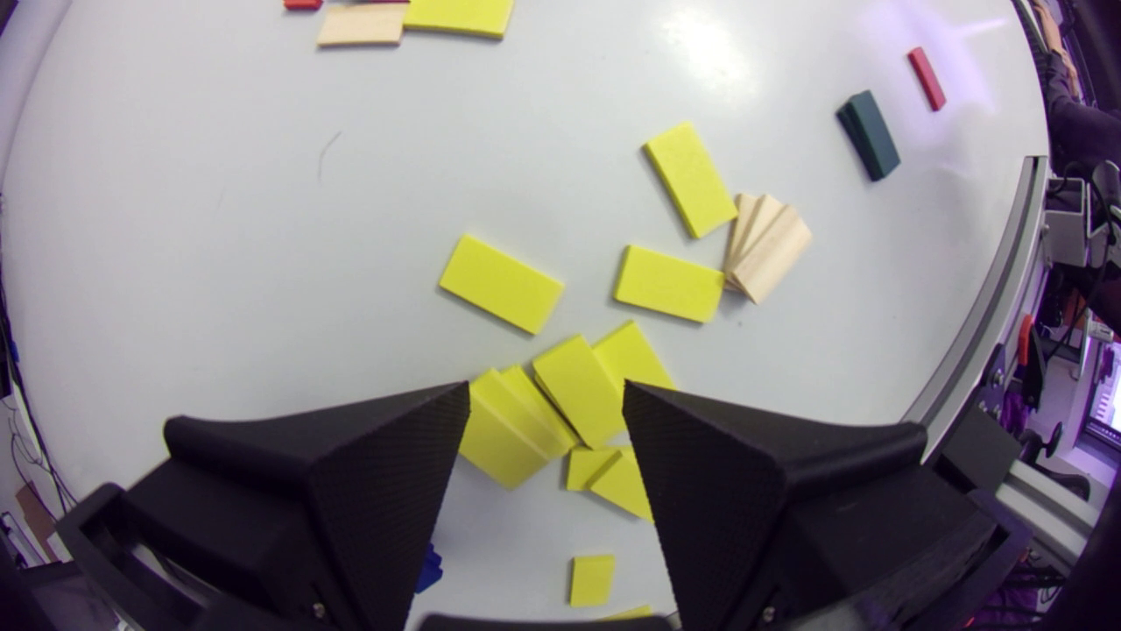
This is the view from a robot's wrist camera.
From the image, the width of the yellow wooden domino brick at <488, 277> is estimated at 2.1 centimetres.
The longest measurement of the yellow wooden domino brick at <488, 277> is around 4.1 centimetres.
